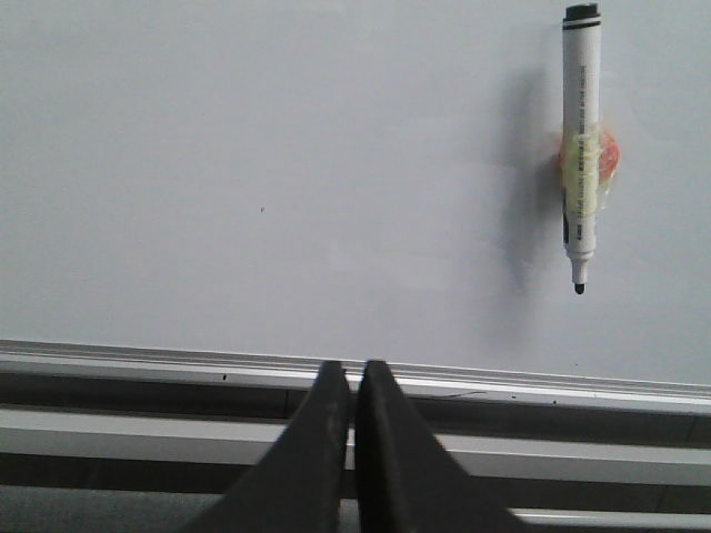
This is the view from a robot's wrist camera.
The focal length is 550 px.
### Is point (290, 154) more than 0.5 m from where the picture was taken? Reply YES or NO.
NO

